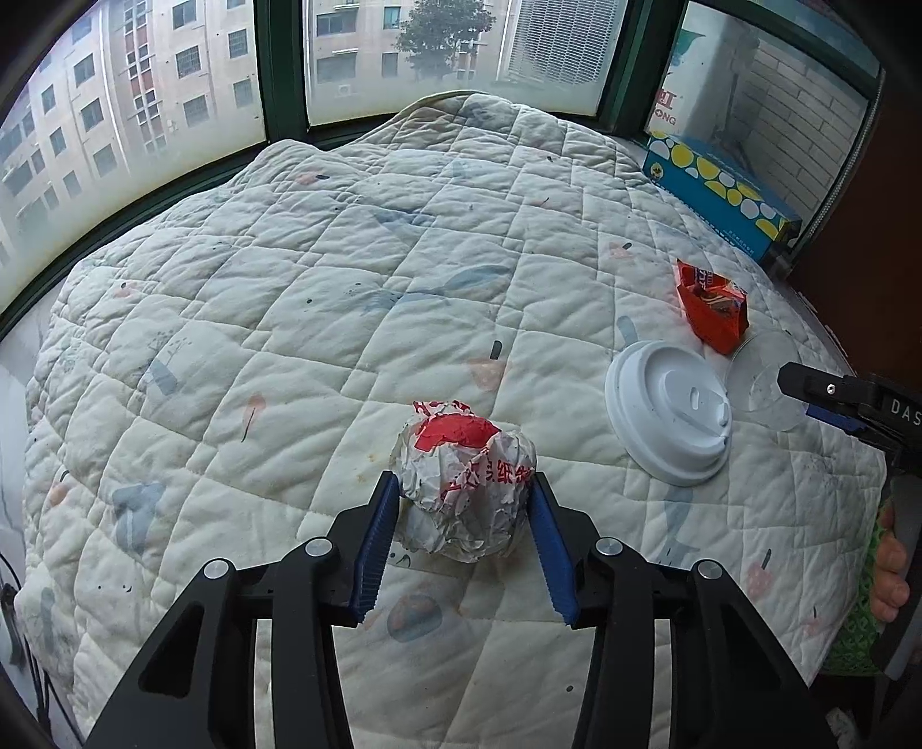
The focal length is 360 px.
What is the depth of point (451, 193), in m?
0.286
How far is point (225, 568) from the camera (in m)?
0.062
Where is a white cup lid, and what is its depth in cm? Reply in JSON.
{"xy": [669, 412], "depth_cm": 16.6}
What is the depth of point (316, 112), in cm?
33.5
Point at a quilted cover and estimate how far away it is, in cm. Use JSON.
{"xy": [288, 323], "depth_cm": 19.4}
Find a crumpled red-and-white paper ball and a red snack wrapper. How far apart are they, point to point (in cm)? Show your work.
Crumpled red-and-white paper ball: at (464, 487), depth ~ 9.8 cm
Red snack wrapper: at (715, 306), depth ~ 21.1 cm
Gap in the image plane ~ 21.2 cm
Depth gap = 21.1 - 9.8 = 11.3 cm
Distance = sqrt(gap in the image plane**2 + depth gap**2) = sqrt(21.2**2 + 11.3**2) = 24.0 cm
